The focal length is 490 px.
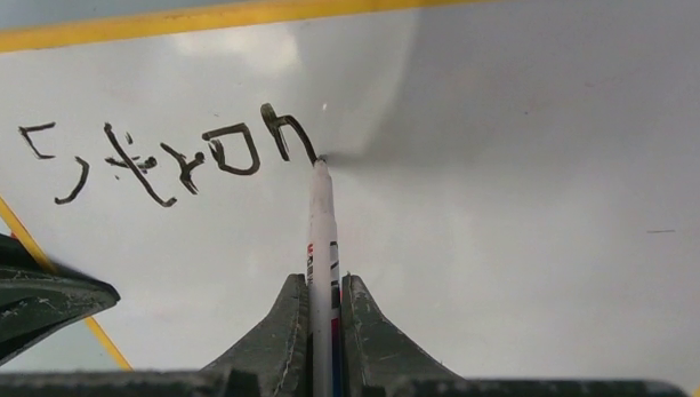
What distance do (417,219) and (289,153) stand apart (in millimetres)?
59

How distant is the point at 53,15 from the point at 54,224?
0.939 feet

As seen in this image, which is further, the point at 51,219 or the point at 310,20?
the point at 51,219

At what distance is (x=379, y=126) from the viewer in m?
0.17

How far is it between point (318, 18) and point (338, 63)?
0.01 metres

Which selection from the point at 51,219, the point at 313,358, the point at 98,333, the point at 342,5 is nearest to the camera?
the point at 313,358

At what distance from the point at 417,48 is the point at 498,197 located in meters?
0.07

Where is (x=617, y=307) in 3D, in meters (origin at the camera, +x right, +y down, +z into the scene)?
(0.125, 0.051, 0.230)

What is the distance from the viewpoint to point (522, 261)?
21.5 cm

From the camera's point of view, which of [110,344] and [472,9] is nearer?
[472,9]

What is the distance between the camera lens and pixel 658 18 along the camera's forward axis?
0.494ft

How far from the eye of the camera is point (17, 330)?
0.22m

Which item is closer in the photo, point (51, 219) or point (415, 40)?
point (415, 40)

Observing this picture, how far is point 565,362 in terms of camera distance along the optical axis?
0.26 m

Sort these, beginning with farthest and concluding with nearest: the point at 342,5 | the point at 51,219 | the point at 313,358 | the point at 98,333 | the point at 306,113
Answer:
1. the point at 98,333
2. the point at 51,219
3. the point at 306,113
4. the point at 342,5
5. the point at 313,358

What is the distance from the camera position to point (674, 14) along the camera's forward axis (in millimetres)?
149

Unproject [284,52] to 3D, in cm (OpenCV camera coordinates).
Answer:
(-2.1, -4.6, 15.8)

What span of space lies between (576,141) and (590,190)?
0.03m

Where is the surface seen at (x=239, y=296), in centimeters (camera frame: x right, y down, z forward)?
(-5.5, 4.8, 23.8)

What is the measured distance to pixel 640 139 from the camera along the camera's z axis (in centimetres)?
17.5

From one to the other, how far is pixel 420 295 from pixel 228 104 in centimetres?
12.4

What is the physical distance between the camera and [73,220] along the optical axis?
206 mm

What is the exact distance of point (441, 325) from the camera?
24.4 cm
